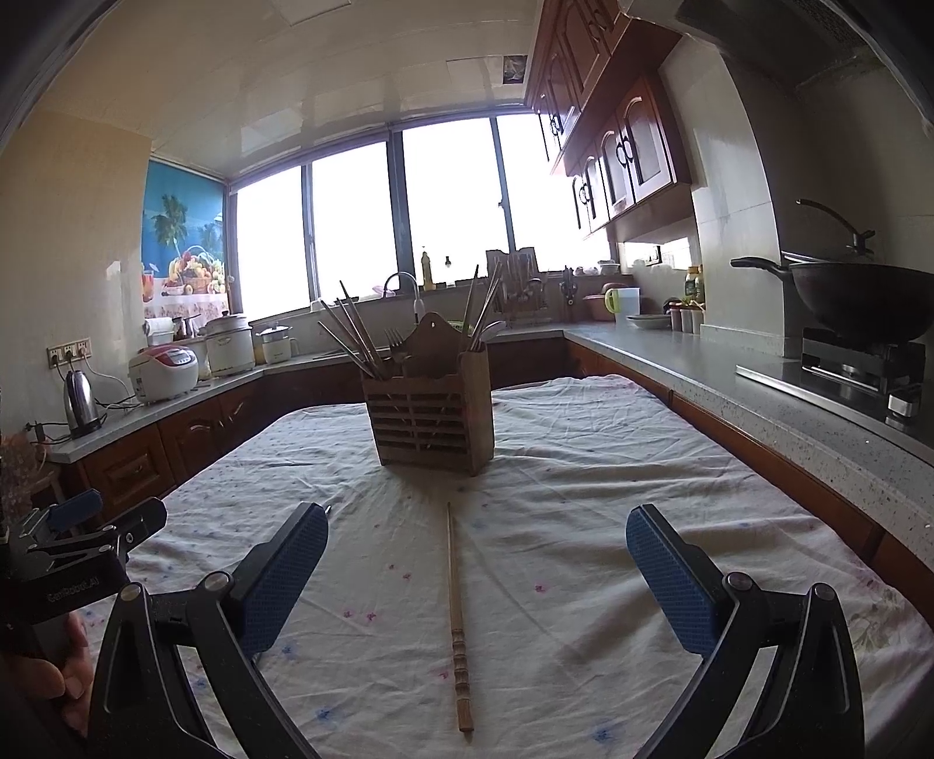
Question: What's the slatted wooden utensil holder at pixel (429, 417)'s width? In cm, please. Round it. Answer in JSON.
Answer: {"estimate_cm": 15}

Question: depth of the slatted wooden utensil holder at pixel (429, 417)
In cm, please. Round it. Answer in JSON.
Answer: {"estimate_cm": 39}

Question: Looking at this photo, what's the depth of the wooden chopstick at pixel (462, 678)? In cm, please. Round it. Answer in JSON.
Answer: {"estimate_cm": 14}

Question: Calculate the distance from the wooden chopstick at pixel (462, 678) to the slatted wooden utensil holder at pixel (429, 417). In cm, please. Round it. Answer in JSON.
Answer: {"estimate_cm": 27}

